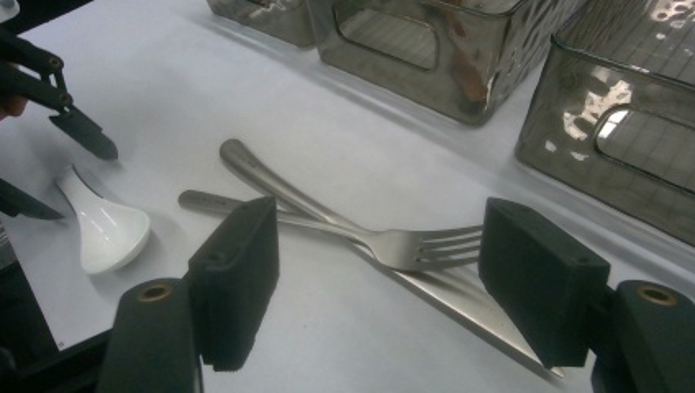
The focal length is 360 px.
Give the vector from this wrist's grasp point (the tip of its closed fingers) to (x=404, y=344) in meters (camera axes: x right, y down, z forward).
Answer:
(0.018, 0.062, 0.053)

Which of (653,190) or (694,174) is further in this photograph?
(694,174)

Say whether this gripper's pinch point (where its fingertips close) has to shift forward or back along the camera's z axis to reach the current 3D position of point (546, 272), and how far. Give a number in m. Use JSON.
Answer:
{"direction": "back", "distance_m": 0.039}

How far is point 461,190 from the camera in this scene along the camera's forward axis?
208 mm

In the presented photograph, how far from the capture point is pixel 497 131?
0.753 feet

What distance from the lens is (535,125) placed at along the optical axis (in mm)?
186

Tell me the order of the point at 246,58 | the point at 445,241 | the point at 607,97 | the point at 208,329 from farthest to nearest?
the point at 246,58
the point at 445,241
the point at 607,97
the point at 208,329

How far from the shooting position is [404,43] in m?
0.293

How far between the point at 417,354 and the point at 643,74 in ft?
0.478

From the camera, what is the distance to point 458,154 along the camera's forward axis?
22.3 centimetres

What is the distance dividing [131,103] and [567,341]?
34.3 centimetres

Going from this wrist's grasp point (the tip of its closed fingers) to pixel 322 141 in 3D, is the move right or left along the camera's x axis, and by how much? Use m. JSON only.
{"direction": "left", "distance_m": 0.026}

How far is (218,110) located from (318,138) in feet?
0.304

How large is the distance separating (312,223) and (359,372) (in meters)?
0.083

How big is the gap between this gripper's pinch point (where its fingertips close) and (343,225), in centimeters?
9.4

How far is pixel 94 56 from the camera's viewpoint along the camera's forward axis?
0.357m

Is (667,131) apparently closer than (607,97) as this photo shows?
No

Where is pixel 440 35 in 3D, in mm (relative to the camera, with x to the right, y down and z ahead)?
(52, -90, 197)

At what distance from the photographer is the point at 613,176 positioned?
0.172m

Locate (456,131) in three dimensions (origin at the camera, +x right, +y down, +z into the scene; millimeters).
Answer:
(72, -43, 234)

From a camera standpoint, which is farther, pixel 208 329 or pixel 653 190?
pixel 653 190

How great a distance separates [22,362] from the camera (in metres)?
0.185

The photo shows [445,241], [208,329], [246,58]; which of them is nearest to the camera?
[208,329]

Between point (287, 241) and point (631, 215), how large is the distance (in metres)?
0.182

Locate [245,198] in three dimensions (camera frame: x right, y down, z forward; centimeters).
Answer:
(-6.5, 0.1, 22.7)

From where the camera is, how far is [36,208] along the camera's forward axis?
0.706 ft
